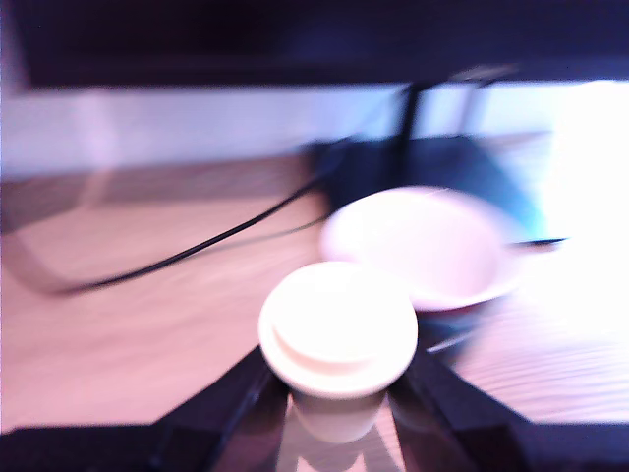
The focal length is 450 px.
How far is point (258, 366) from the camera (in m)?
0.103
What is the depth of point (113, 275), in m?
0.307
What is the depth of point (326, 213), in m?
0.379
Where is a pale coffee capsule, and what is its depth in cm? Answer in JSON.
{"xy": [338, 329], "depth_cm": 8.7}
